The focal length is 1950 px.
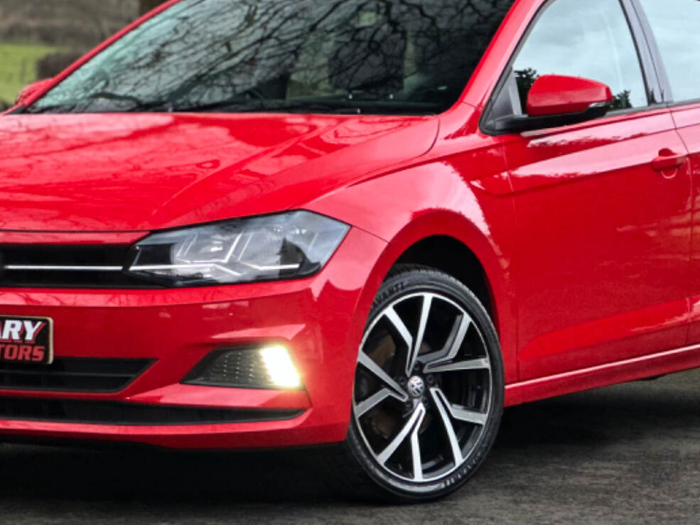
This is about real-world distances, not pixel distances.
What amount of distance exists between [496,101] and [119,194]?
1.46m

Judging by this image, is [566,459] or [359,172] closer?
[359,172]

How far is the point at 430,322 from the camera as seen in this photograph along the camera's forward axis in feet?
20.2

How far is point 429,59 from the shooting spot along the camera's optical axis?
22.1ft

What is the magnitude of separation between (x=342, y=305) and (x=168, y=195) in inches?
23.7

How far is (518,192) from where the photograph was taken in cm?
648

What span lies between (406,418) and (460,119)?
102cm

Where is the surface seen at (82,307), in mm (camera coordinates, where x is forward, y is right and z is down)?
(5585, -764, 130)

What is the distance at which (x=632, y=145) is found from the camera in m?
7.05

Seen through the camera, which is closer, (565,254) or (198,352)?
(198,352)

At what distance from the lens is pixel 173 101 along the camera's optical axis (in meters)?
6.84

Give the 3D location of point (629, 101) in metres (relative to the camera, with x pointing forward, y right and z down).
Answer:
(7.23, 1.03, -0.59)

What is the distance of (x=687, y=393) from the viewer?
9.10m

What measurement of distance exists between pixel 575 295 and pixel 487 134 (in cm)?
70

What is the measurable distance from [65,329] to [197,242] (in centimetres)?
46

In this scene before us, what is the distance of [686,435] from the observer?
25.7ft

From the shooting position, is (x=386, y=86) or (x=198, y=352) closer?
(x=198, y=352)

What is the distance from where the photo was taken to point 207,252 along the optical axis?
5607mm

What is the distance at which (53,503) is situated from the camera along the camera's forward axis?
20.1 feet

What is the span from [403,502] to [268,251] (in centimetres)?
99

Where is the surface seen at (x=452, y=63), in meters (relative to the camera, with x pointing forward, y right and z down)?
(6.66, 0.35, -0.68)
